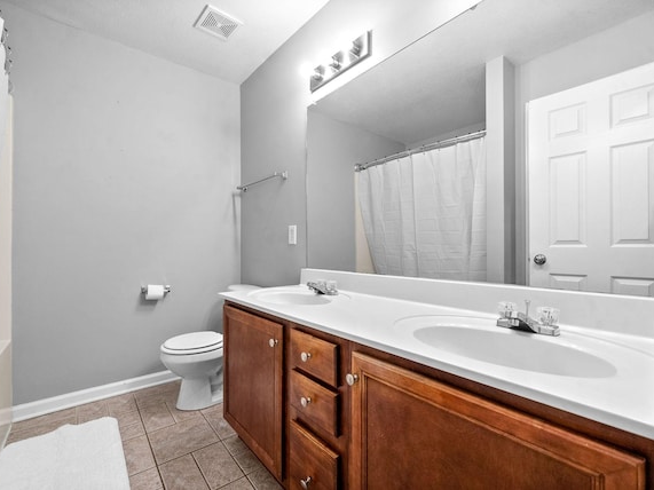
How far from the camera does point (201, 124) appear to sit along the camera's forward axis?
2403 millimetres

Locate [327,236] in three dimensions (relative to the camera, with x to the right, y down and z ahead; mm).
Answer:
(-5, -52, 1859)

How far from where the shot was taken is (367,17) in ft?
5.21

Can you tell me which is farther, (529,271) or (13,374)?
(13,374)

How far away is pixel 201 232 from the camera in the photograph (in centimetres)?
241

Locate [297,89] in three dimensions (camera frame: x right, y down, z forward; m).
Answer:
(-0.20, -1.03, 2.04)

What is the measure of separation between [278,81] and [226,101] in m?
0.61

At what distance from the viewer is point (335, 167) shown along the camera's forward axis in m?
1.80

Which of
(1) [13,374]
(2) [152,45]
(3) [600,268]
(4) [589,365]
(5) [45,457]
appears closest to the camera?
(4) [589,365]

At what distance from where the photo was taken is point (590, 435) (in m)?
0.51

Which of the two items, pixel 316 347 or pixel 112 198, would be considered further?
pixel 112 198

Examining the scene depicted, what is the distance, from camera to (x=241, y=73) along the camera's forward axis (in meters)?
2.46

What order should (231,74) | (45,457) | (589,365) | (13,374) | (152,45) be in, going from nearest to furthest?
(589,365) → (45,457) → (13,374) → (152,45) → (231,74)

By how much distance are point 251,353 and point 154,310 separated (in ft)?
4.13

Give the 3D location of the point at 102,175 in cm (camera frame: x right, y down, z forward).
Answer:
(-150, -46, 199)

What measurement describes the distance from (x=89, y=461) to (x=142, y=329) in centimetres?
91

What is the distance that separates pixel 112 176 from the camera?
6.66ft

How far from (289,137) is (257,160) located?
44cm

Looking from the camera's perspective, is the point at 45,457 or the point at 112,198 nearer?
the point at 45,457

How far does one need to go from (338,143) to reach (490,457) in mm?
1544

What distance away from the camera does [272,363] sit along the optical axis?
1207 mm

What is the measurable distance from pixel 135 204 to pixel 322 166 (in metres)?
1.36

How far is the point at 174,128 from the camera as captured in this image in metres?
2.27
